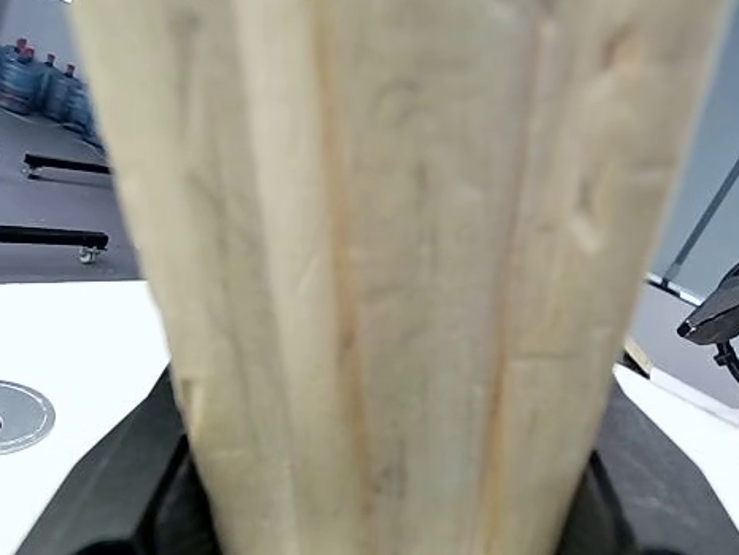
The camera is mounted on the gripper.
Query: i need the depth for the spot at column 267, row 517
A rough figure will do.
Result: 6 cm.
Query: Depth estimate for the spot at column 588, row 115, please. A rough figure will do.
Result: 4 cm.
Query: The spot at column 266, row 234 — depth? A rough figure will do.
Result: 4 cm.
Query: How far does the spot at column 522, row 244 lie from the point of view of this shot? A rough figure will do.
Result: 4 cm.
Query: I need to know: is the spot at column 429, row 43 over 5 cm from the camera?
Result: No.
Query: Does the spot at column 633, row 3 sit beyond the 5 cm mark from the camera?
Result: No.
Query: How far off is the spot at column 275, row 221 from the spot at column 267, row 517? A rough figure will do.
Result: 4 cm.
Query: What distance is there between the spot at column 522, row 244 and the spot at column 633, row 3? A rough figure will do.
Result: 2 cm.
